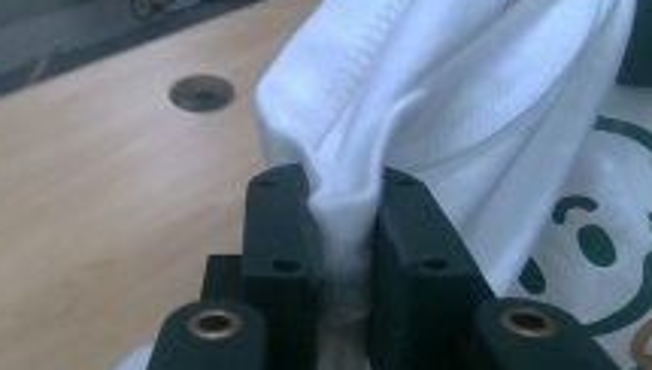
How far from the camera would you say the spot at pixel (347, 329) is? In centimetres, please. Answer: Around 9.9 cm.
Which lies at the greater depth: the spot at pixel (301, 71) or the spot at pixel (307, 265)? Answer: The spot at pixel (301, 71).
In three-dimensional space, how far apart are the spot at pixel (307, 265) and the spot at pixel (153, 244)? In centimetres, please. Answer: Around 31.3 cm.
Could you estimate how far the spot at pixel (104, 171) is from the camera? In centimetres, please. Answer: Around 41.5 cm.
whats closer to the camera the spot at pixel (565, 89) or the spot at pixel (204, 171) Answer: The spot at pixel (565, 89).
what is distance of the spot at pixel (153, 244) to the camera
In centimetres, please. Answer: Around 37.6 cm.
